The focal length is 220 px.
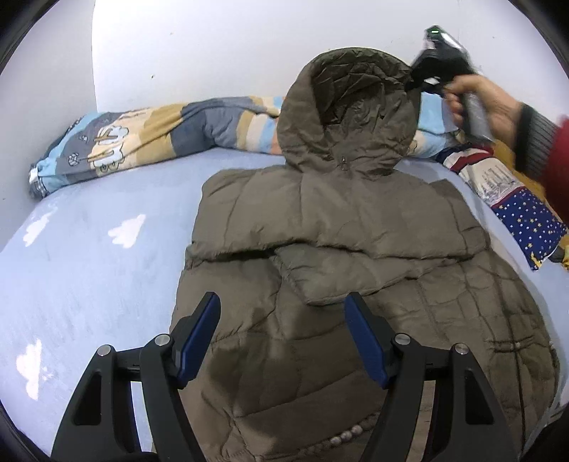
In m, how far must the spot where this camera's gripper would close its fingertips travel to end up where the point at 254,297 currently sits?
0.077

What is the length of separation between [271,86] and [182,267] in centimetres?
89.9

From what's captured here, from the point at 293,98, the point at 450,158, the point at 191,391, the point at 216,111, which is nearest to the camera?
the point at 191,391

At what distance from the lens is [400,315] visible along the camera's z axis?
181 mm

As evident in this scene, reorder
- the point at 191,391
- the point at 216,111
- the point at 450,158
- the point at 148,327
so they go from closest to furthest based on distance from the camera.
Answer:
the point at 191,391 < the point at 148,327 < the point at 216,111 < the point at 450,158

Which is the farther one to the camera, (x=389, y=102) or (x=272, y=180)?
(x=389, y=102)

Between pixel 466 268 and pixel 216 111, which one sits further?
pixel 216 111

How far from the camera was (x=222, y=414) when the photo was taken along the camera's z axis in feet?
0.404

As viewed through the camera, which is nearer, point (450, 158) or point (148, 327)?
point (148, 327)

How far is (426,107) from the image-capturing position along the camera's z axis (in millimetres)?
518

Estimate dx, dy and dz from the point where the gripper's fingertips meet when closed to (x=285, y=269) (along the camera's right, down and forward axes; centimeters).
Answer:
(0.2, -0.6, 7.2)

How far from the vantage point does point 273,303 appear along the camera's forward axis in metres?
0.196

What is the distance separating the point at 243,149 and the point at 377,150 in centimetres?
33.4

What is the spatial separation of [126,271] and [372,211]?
1.084ft

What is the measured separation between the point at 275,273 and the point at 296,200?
8.1cm

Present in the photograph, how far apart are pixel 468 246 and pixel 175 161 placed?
2.090 feet

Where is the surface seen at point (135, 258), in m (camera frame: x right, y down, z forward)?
(-0.207, 0.029, 0.256)

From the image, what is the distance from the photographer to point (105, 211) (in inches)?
13.26

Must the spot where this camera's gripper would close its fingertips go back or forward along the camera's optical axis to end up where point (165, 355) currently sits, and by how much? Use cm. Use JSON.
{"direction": "back", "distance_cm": 6.7}

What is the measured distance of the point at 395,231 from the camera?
9.36 inches

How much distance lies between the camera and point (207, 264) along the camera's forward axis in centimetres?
21.9

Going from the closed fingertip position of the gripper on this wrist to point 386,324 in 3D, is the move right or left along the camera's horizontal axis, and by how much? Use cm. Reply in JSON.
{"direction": "right", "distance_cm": 4.4}

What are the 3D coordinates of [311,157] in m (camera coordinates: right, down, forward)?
(0.055, -0.154, 0.402)

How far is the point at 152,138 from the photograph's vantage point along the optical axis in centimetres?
45.1

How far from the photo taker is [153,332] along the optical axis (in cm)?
18.3

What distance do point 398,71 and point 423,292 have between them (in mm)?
378

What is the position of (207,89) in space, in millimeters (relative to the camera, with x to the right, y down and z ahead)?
(-335, -658, 764)
